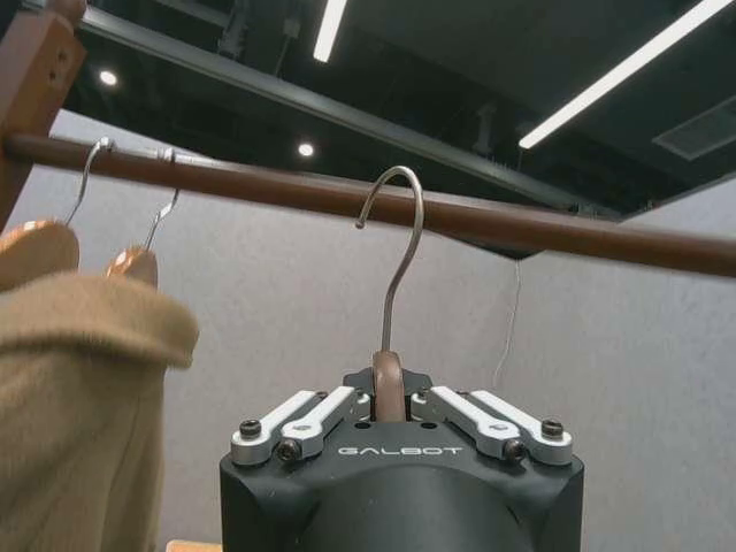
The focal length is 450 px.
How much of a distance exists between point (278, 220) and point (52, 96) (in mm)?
1058

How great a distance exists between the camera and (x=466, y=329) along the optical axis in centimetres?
152.1

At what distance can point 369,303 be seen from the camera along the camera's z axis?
4.682ft

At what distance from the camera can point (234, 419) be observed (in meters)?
1.27

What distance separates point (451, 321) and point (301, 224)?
584 mm

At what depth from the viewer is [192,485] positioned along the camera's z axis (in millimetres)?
1205

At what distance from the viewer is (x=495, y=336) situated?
1.55 meters

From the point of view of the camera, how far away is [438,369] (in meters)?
1.47

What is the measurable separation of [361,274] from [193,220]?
1.735ft

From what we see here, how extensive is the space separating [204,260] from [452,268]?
801 mm

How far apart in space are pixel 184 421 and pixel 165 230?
54.4 cm

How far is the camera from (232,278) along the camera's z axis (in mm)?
1332

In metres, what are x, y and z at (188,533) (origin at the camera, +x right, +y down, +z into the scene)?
(-0.466, 0.667, 1.184)

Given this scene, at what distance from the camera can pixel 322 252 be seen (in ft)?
4.65

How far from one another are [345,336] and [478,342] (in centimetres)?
46.4

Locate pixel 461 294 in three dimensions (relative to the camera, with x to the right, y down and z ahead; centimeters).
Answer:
(33.0, 5.0, 154.3)

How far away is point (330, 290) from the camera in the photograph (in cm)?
140.4

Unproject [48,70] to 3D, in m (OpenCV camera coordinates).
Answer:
(-0.239, -0.159, 0.339)
